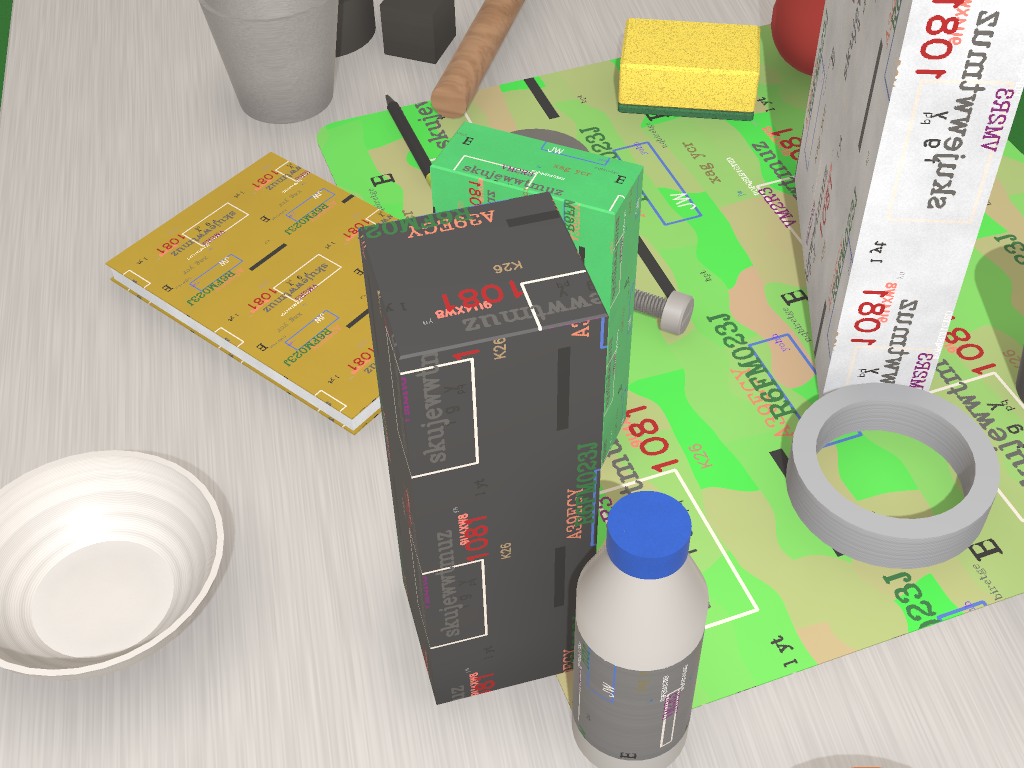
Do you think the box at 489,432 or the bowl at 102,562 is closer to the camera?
box
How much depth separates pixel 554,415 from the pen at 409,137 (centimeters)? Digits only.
39
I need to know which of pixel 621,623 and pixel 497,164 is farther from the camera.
pixel 497,164
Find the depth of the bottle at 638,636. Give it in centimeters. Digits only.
49
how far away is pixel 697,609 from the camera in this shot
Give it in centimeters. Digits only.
50
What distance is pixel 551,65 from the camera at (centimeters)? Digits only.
93
